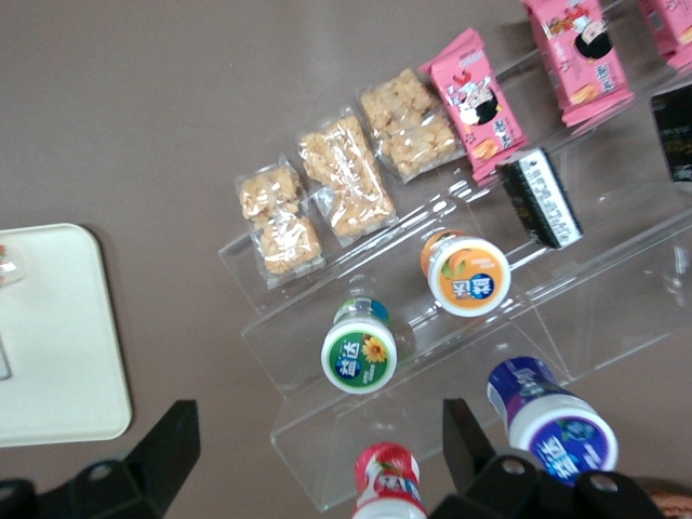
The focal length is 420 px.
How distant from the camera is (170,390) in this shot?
1.651ft

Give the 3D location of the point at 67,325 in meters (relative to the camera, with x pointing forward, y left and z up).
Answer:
(0.497, 0.341, -0.079)

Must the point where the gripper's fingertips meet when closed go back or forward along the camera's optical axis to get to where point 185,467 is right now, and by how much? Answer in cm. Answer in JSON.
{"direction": "back", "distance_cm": 2.8}

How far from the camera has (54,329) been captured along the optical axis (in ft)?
1.638

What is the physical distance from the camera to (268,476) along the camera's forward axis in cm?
51.1

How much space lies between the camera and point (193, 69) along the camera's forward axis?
1.456 feet

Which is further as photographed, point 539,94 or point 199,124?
point 199,124

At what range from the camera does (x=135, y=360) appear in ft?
1.642

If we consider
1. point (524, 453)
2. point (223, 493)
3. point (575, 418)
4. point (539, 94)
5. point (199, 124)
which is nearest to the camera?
point (524, 453)

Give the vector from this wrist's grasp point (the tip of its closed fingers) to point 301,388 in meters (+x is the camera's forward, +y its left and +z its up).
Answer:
(0.328, 0.048, -0.096)

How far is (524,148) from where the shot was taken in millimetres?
434

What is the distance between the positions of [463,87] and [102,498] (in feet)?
1.246

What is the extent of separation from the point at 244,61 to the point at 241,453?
0.455 m

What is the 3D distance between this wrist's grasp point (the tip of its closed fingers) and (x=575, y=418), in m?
0.165

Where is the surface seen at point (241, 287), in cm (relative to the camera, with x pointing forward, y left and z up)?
(47.7, 12.5, -3.1)

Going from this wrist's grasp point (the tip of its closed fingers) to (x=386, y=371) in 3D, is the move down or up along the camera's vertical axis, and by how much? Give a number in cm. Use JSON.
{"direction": "down", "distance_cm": 2.8}

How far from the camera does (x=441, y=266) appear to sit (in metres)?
0.289

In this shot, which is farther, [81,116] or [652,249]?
[81,116]

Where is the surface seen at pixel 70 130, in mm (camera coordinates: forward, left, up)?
(463, 314, 146)

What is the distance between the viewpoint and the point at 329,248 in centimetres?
45.6

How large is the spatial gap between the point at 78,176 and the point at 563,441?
0.531 m

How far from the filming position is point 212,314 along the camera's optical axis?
0.484 meters

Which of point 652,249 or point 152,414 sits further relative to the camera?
point 152,414

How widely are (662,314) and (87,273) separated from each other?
0.644 metres

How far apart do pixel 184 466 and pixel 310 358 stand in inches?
14.11

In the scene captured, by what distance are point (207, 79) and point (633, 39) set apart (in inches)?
17.11

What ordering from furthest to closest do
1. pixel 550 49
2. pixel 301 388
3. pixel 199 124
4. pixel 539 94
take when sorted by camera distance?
pixel 301 388, pixel 199 124, pixel 539 94, pixel 550 49
